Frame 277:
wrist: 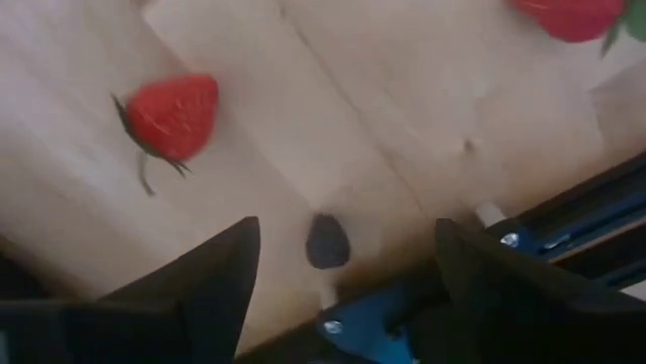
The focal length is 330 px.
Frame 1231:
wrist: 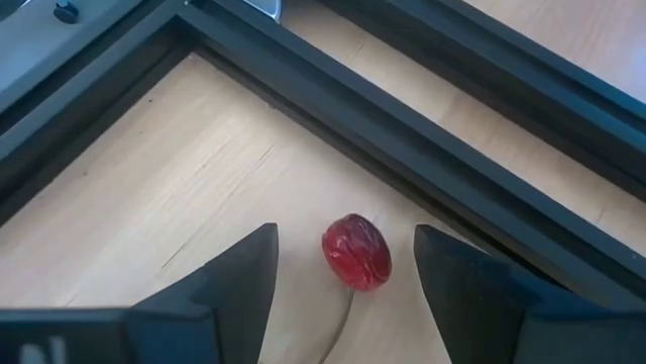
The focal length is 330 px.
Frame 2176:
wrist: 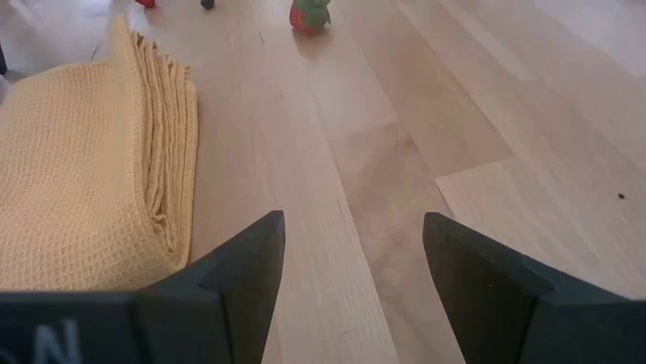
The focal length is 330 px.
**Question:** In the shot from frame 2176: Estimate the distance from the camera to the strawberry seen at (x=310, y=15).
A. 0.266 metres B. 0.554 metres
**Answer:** A

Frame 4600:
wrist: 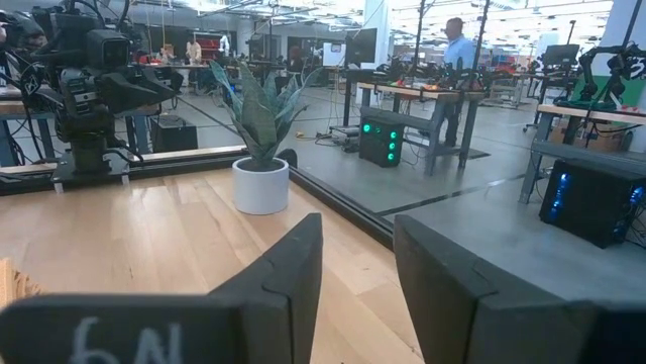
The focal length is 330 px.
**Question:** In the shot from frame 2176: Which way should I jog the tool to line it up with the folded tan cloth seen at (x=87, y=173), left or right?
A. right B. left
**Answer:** B

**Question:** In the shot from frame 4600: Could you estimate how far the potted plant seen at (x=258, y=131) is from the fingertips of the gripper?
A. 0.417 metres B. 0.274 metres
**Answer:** A

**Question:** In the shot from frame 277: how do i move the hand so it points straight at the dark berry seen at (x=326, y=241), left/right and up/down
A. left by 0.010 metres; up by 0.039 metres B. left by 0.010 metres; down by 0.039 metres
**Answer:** B

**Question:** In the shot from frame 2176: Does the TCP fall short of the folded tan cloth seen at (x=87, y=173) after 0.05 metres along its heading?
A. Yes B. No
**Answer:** A

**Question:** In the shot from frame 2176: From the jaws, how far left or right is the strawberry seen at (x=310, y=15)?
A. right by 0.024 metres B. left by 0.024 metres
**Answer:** B

